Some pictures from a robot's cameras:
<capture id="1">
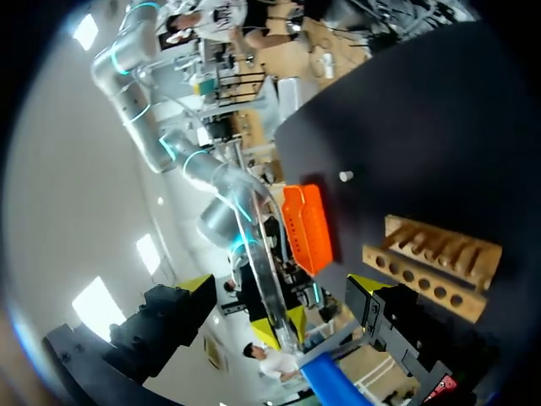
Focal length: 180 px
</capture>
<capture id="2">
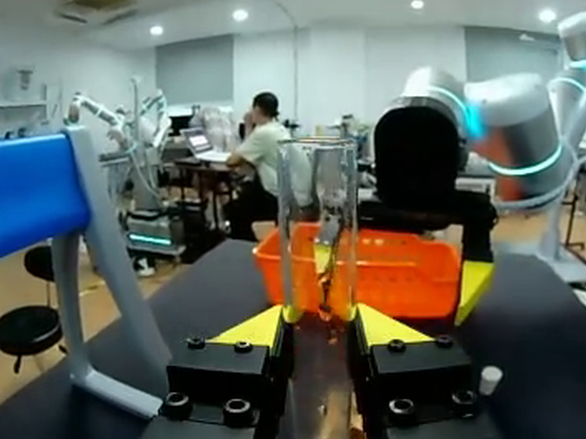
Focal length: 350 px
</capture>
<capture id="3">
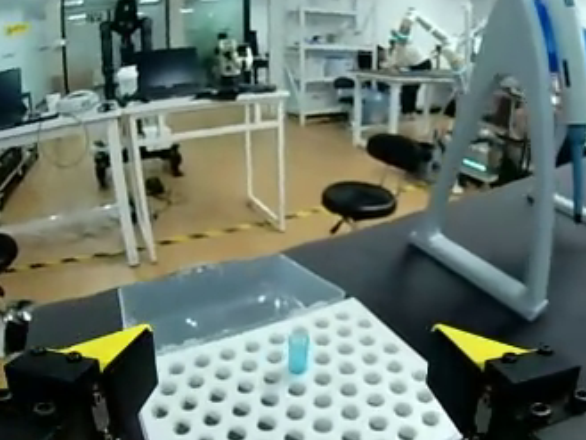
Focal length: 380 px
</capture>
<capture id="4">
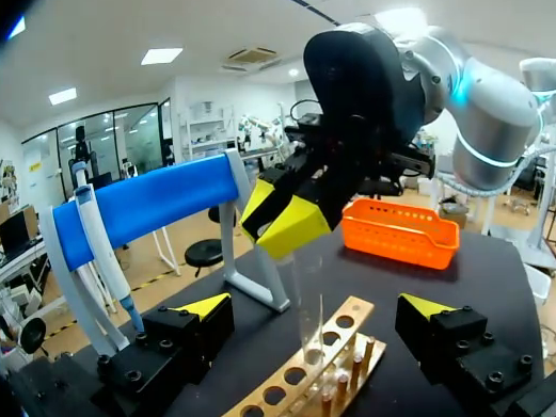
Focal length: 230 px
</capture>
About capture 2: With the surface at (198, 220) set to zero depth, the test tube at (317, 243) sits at -269 cm.
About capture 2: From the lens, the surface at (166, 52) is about 539 cm away.
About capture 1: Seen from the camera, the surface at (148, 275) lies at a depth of 222 cm.
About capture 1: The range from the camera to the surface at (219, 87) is 189 cm.
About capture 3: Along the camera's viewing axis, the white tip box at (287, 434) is 13 cm out.
